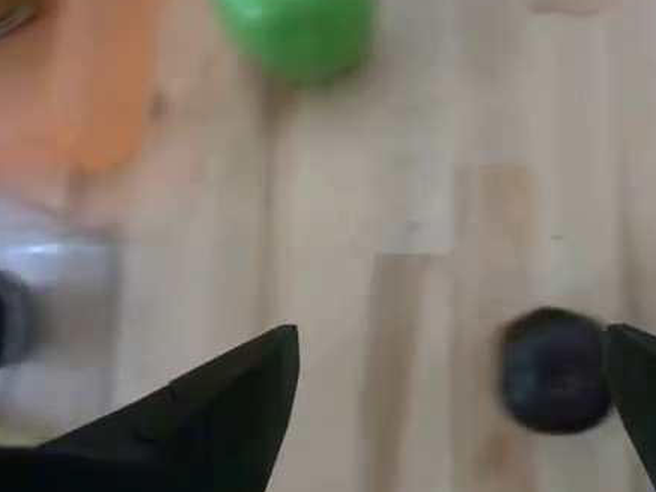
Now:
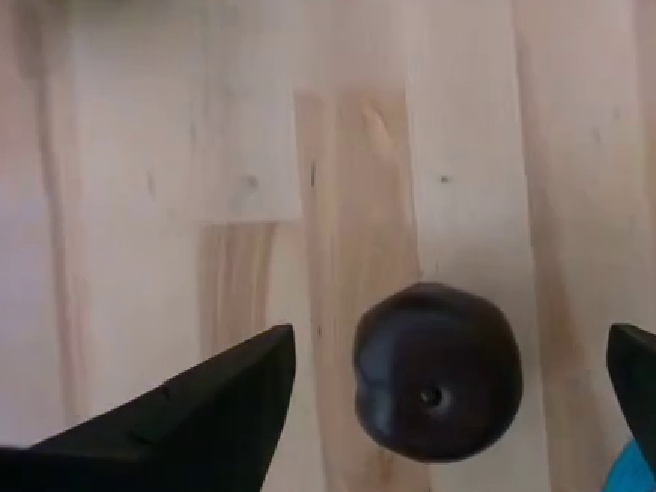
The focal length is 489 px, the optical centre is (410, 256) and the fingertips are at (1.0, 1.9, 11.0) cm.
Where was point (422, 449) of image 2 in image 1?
[549, 419]
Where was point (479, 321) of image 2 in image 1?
[591, 334]
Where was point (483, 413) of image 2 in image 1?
[590, 402]
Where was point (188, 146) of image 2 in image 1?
[372, 195]
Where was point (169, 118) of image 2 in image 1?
[361, 174]
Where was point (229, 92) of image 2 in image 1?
[405, 159]
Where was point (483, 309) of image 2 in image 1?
[592, 327]
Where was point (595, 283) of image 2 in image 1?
out of view
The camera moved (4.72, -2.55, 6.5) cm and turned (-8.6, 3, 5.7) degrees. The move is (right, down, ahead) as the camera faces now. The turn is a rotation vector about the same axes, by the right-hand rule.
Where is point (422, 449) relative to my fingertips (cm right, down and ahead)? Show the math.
Same point in image 1: (549, 419)
Lens distortion: small
Corrected for the turn = (549, 419) rotated by (8.6, -3, -5.7) degrees = (529, 327)
Disparity in y = 327 − 449 = -122 px
Pixels from centre = 327 − 256 = 71 px
Depth = (focal length × move down − pixels from centre × move ahead) / disparity = (489 × (-2.55) − 71 × 6.5) / (-122) = (-1246.95 − 461.5) / (-122) = -1708.45 / (-122) = 14.0 cm
Right of the camera = (x − centre x) × depth / focal length = (422 − 410) × 14.0 / 489 = 0.3 cm
Down from the camera = (y − centre y) × depth / focal length = (449 − 256) × 14.0 / 489 = 5.5 cm
From the fingertips = (right, down, depth) − fingertips = (0.3, 5.5, 14.0) − (1.0, 1.9, 11.0) = (-0.7, 3.6, 3.0) cm
Would the fingertips close on that exact spot? no
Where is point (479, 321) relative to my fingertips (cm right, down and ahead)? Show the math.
Same point in image 1: (591, 334)
Lens distortion: small
Corrected for the turn = (591, 334) rotated by (8.6, -3, -5.7) degrees = (564, 243)
Disparity in x = 564 − 479 = 85 px
Pixels from centre = 564 − 410 = 154 px
Depth = (focal length × move right − pixels from centre × move ahead) / disparity = (489 × 4.72 − 154 × 6.5) / 85 = (2308.08 − 1001) / 85 = 1307.08 / 85 = 15.4 cm
Right of the camera = (x − centre x) × depth / focal length = (479 − 410) × 15.4 / 489 = 2.2 cm
Down from the camera = (y − centre y) × depth / focal length = (321 − 256) × 15.4 / 489 = 2.0 cm
From the fingertips = (right, down, depth) − fingertips = (2.2, 2.0, 15.4) − (1.0, 1.9, 11.0) = (1.2, 0.1, 4.4) cm
Would the fingertips close on that exact spot? no
